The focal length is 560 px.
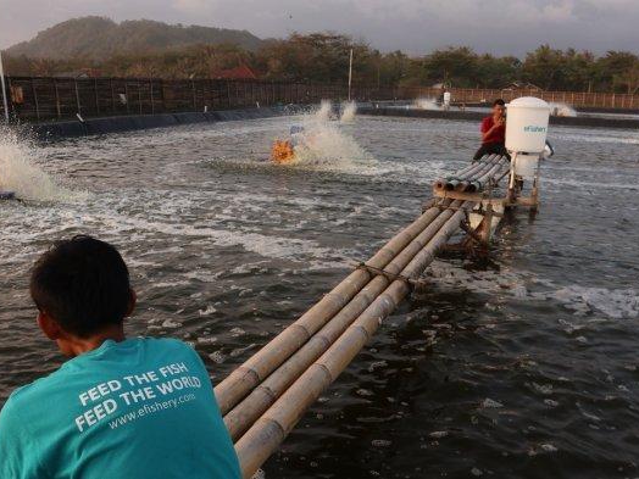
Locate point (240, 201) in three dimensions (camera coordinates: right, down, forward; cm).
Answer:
(-196, -94, 1395)

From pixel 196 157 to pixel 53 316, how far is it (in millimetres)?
20080

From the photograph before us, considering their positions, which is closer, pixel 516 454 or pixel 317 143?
pixel 516 454

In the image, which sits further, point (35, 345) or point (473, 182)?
point (473, 182)

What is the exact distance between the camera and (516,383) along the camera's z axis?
5891 mm

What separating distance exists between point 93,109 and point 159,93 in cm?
670

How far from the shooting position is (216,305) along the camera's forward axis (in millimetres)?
7496

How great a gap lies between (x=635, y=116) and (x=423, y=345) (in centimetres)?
6751

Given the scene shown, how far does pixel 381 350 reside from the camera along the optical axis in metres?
6.48

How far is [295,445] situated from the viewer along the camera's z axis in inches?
185

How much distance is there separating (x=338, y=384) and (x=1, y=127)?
25.9 metres

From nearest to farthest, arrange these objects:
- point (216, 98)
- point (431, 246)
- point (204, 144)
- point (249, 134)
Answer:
point (431, 246) < point (204, 144) < point (249, 134) < point (216, 98)

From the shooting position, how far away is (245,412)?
367cm

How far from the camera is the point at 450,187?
10042mm

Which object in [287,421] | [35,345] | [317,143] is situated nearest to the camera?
[287,421]

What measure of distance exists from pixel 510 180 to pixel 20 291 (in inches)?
415

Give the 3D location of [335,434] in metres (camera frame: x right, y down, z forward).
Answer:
(0.14, 1.68, 4.88)

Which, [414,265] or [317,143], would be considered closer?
[414,265]

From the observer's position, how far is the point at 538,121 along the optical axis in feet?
41.8

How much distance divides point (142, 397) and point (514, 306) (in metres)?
6.96

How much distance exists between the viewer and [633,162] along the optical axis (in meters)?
24.4

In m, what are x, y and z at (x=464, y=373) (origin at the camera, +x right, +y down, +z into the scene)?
(1.51, 1.41, 6.04)

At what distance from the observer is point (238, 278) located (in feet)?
28.1
